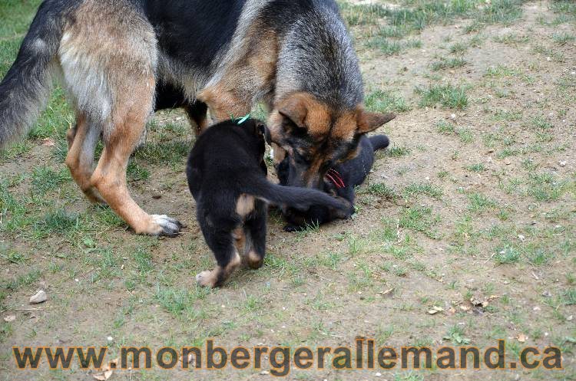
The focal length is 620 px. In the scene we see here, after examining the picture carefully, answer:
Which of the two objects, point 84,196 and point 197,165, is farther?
point 84,196

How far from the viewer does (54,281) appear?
15.8ft

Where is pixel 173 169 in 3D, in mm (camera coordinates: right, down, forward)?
(-1241, -224, 6668)

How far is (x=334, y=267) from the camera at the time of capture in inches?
189

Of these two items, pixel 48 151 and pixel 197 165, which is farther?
pixel 48 151

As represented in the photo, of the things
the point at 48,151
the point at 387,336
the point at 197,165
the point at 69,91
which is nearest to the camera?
the point at 387,336

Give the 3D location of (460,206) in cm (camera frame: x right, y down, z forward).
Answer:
(157, 15, 563)

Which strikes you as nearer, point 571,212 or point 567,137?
point 571,212

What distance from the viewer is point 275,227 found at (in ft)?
18.4

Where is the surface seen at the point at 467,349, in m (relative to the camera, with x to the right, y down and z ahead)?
(1.14, 1.01, 3.91)

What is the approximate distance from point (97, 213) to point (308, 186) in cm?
205

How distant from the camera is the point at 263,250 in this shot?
15.6 ft

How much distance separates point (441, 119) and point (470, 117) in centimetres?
33

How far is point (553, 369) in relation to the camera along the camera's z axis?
372cm

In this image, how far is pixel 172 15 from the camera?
223 inches

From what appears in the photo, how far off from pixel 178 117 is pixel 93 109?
8.11ft

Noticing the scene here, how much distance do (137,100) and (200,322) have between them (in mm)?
2194

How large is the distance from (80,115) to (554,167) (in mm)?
4666

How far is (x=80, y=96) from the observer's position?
5.49m

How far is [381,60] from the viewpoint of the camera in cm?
863

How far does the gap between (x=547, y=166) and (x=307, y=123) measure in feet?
8.66

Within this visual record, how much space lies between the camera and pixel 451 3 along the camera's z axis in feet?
32.1

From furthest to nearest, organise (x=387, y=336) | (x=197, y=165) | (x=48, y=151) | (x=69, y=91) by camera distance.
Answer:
(x=48, y=151) → (x=69, y=91) → (x=197, y=165) → (x=387, y=336)
